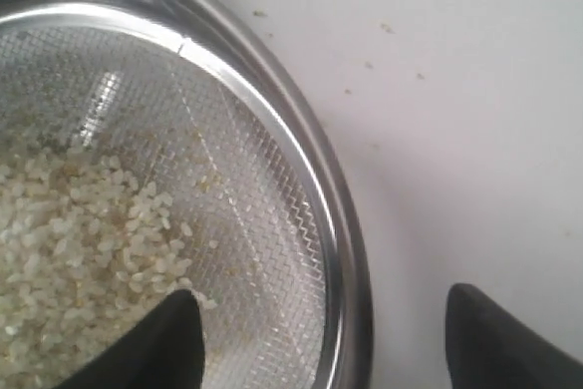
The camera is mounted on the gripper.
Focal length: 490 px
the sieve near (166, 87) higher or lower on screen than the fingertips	higher
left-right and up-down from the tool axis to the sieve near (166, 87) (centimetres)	left: 5.1, then up: 5.3
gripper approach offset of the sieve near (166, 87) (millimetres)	78
